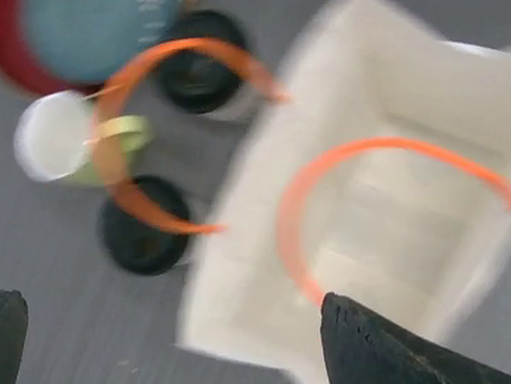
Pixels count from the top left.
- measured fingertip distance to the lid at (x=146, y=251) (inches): 12.5
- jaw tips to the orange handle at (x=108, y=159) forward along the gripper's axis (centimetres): 32.5
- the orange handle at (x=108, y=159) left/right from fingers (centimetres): left: 6.8
